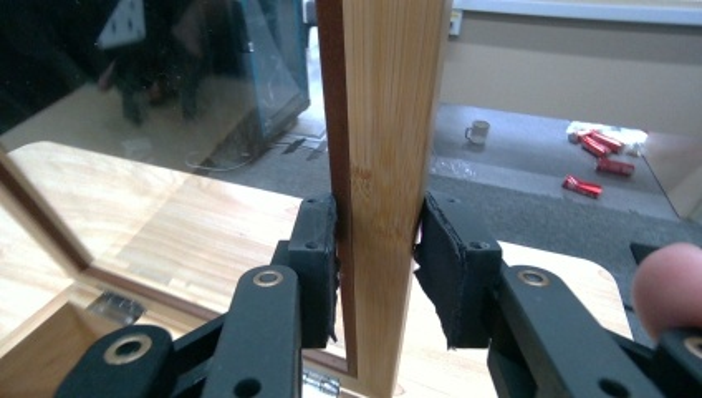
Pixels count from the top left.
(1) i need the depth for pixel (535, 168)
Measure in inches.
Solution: 67.3in.
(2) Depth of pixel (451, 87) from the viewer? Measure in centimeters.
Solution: 147.7cm.
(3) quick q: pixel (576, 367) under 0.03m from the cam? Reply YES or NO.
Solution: NO.
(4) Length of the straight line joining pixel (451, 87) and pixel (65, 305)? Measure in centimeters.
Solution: 147.8cm.
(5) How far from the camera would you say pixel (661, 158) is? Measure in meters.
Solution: 1.640m.
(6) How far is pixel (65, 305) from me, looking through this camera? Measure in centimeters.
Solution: 23.6cm.
